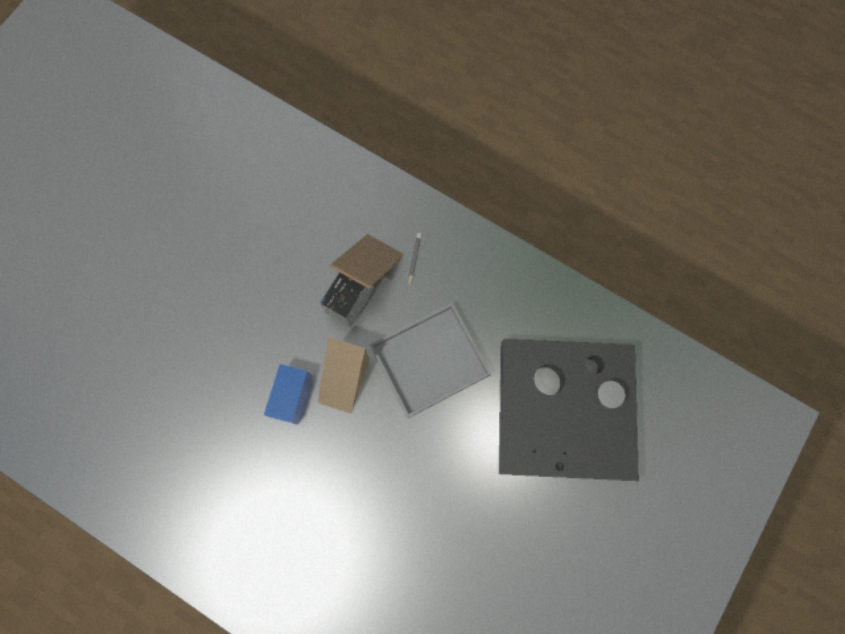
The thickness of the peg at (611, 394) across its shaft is 4.0 centimetres.
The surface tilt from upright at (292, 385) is 90°.
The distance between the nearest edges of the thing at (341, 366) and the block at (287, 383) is 1.9 centimetres.
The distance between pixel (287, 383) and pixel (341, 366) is 8.7 centimetres.
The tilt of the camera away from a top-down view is 13°.
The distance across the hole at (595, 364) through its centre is 2.9 centimetres.
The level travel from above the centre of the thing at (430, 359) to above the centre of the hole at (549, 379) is 18.7 centimetres.
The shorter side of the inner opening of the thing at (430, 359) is 12.2 centimetres.
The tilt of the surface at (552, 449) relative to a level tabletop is 0°.
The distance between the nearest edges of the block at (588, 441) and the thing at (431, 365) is 1.6 centimetres.
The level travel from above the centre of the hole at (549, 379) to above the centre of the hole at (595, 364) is 7.5 centimetres.
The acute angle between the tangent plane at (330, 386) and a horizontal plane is 47°.
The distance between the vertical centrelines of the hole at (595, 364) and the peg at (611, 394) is 5.2 centimetres.
